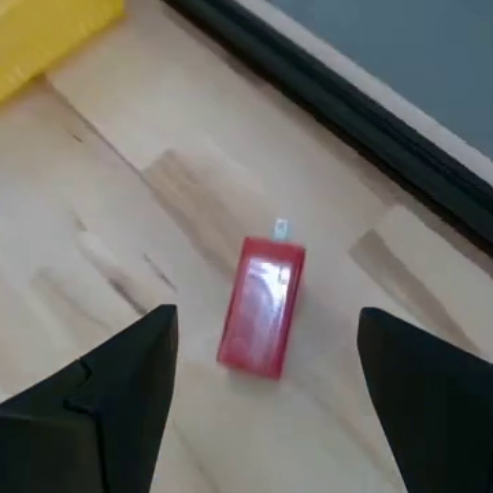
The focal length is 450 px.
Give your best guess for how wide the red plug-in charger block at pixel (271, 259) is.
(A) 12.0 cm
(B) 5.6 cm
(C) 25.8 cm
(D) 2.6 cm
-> (D) 2.6 cm
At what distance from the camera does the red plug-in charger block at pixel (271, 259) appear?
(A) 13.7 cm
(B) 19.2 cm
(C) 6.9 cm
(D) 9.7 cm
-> (B) 19.2 cm
